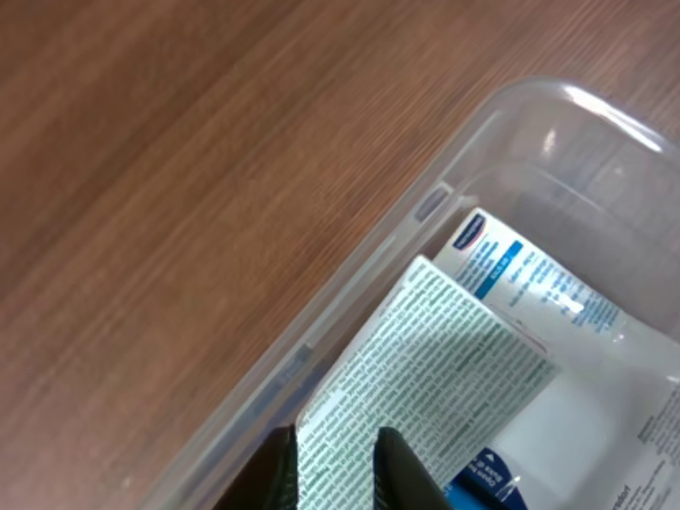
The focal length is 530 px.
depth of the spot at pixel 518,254 0.185 m
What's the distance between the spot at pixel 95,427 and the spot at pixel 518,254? 0.184 m
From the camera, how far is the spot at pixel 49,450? 0.218 m
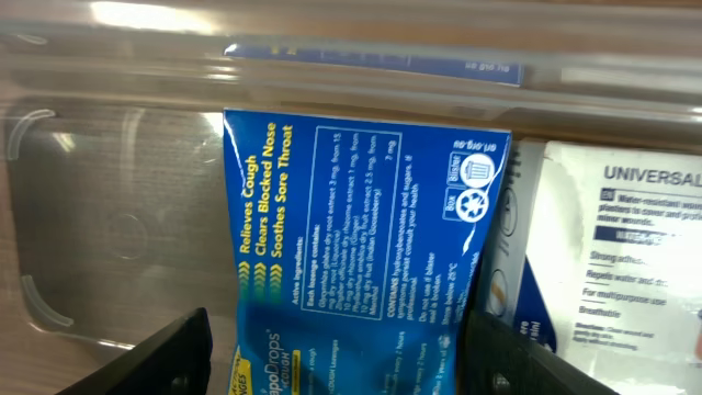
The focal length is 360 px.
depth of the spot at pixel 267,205 0.091 m
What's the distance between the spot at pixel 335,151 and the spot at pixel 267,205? 0.022 m
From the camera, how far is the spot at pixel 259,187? 0.091 m
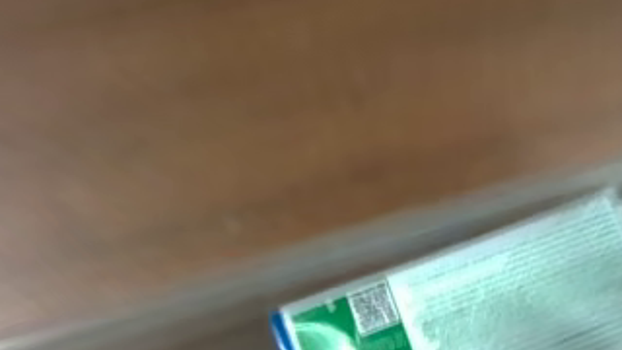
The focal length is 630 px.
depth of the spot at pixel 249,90 0.296 m
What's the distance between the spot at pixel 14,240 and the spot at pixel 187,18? 0.121 m
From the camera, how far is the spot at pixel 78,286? 0.273 m
